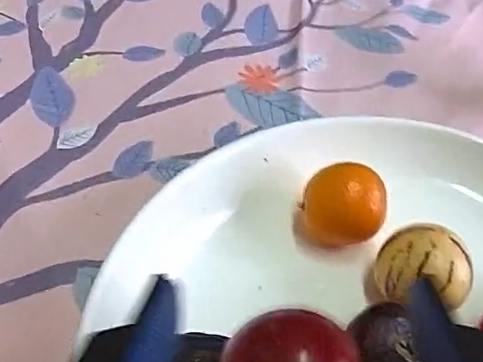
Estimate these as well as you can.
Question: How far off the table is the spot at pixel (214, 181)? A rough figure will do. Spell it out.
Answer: One inch

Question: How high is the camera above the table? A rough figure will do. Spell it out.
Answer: Seven inches

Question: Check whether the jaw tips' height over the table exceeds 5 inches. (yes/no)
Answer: No

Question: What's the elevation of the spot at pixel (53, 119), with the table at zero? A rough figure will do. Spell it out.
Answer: Zero inches

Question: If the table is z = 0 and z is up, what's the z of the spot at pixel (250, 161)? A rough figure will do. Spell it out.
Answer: One inch

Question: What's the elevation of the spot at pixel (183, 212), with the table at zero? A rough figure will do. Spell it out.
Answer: One inch

